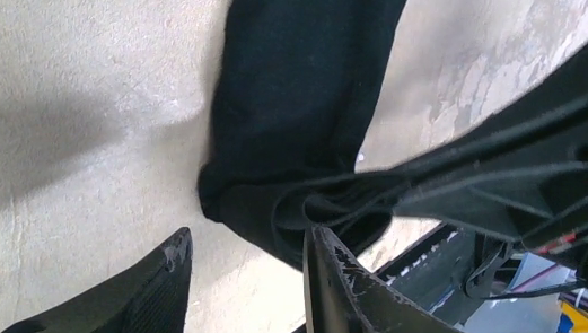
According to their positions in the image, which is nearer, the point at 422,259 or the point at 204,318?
the point at 204,318

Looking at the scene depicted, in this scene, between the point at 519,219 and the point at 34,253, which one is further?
the point at 519,219

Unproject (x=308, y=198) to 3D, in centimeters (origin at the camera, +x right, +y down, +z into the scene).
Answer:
(0.5, 1.2, 18.8)

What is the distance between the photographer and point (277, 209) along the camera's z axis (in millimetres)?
185

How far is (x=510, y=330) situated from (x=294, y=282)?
1.559 feet

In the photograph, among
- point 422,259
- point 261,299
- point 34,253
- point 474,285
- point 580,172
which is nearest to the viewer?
point 34,253

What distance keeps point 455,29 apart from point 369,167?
110 mm

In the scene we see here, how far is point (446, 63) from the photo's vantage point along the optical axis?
32.4 centimetres

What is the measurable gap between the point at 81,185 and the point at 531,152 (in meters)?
0.18

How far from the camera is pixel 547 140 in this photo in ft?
0.66

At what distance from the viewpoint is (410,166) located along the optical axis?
0.21 m

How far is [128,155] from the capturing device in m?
0.18

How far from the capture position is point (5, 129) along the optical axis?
5.75 inches

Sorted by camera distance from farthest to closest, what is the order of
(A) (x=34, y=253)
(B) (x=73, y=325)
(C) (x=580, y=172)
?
(C) (x=580, y=172) → (A) (x=34, y=253) → (B) (x=73, y=325)

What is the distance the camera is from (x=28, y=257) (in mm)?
164

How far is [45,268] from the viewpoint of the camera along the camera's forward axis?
17.0 centimetres

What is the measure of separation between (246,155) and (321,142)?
44 millimetres

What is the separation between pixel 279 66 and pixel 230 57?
2.3cm

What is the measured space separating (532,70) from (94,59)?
15.56 inches

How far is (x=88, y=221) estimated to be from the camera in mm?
176

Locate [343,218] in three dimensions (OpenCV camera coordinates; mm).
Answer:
(19, 20, 189)

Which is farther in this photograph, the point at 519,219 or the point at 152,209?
the point at 519,219

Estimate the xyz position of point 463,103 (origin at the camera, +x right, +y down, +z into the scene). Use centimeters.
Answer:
(12.4, -4.7, 35.8)
